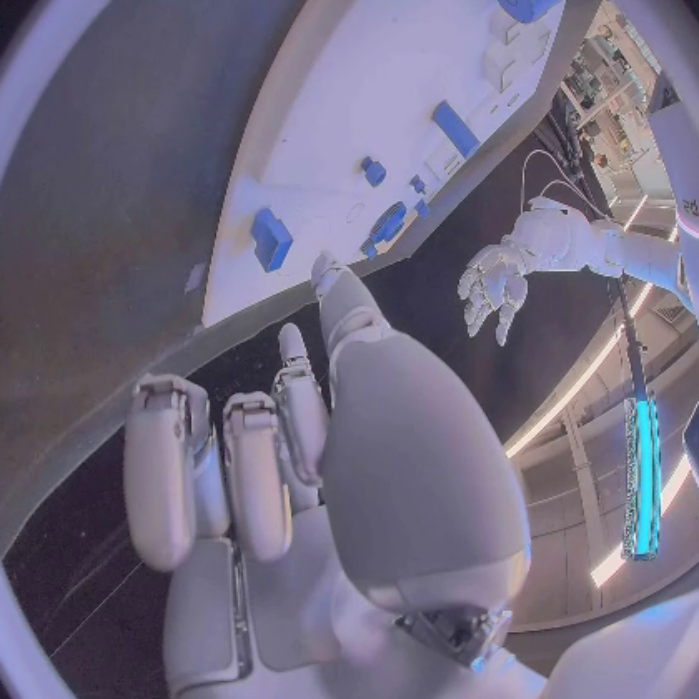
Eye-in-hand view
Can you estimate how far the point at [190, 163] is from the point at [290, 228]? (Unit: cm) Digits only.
9.4
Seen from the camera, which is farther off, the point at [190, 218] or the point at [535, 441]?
point at [535, 441]
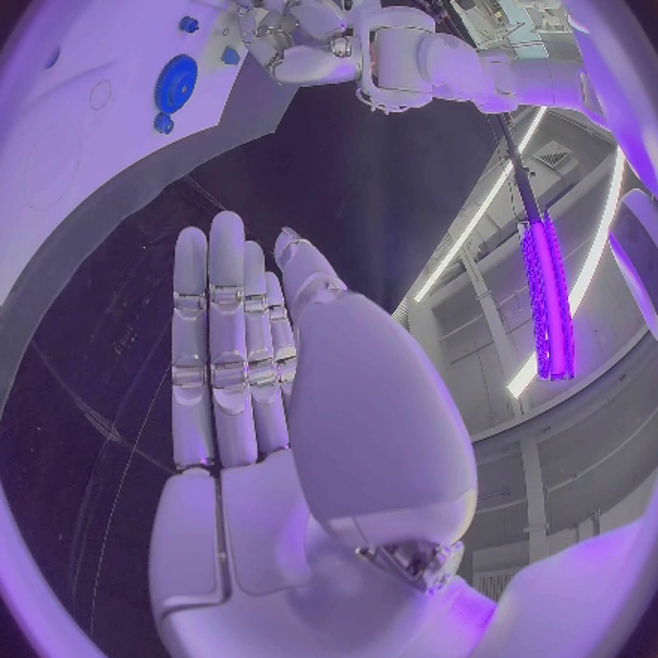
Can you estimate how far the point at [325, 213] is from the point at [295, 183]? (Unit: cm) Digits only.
21.3
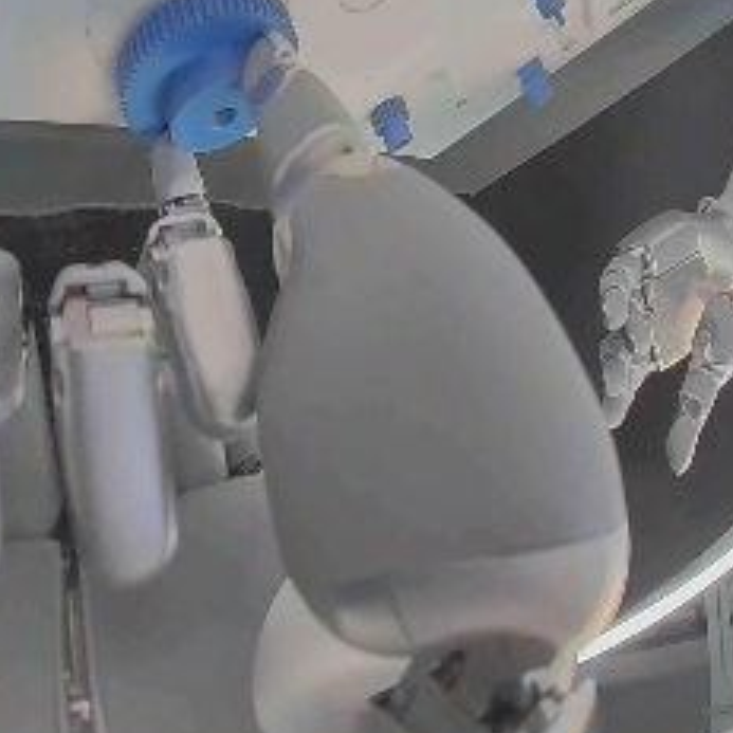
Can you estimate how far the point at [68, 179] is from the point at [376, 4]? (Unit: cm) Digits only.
14.5
